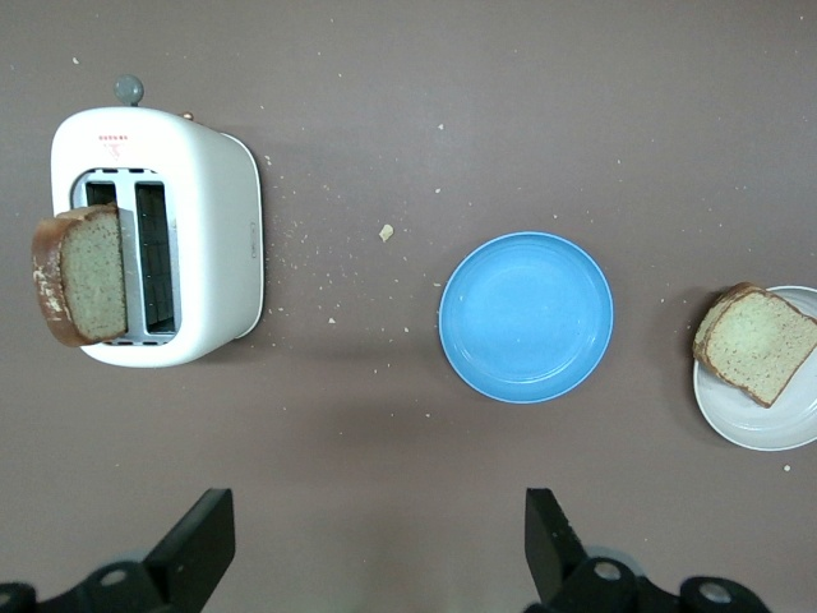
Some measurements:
1. fingers to the toaster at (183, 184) how far
(Unit: centimetres)
34.5
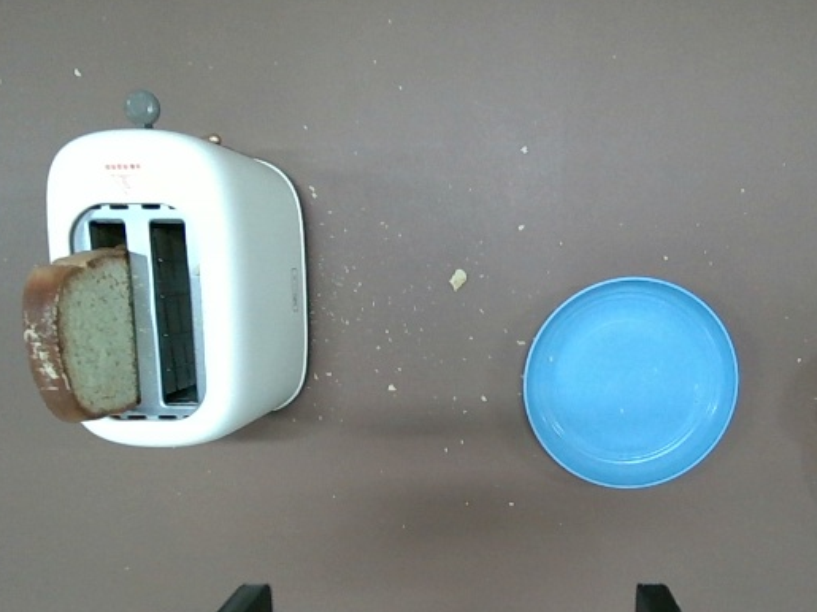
2. fingers to the toaster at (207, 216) how far
(Unit: centimetres)
35.0
